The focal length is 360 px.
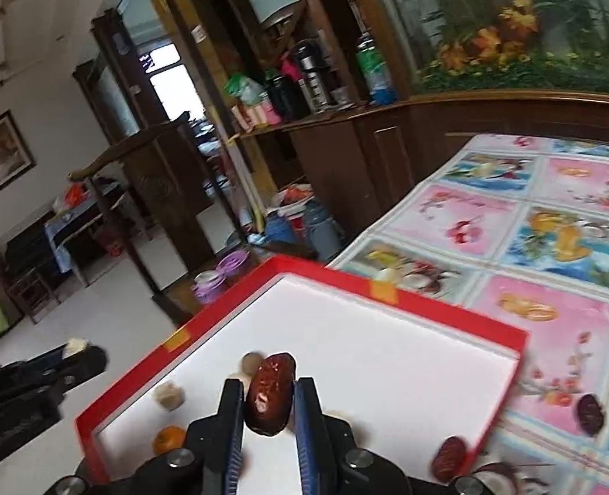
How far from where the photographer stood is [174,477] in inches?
2.43

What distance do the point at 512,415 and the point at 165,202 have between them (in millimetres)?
1128

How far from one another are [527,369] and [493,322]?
1.74 inches

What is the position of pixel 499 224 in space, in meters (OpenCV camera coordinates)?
(0.220, -0.033, 0.364)

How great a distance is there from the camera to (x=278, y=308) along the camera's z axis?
34.2 centimetres

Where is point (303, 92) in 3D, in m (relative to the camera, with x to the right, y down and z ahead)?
(0.010, -0.791, 1.721)

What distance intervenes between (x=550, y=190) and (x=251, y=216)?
2.117 metres

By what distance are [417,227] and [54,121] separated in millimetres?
5254

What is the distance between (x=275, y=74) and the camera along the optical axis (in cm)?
196.2

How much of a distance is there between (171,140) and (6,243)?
2.635 meters

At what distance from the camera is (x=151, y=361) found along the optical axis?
0.293 m

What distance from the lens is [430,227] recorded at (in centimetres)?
39.7

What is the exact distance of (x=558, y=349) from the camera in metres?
0.206

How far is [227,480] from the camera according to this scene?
6.7 centimetres

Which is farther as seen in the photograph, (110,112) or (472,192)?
(110,112)

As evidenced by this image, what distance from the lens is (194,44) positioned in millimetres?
1910

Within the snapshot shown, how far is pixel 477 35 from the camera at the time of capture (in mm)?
1040

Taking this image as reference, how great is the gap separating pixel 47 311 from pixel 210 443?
398.2 cm

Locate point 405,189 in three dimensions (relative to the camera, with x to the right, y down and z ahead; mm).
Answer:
(455, -268, 1568)

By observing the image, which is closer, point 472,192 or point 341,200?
point 472,192

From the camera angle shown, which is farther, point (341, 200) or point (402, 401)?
point (341, 200)

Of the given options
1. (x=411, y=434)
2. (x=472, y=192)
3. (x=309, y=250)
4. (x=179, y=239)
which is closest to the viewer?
(x=411, y=434)

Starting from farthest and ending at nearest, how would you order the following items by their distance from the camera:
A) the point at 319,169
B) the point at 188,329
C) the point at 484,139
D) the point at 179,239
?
the point at 319,169
the point at 179,239
the point at 484,139
the point at 188,329
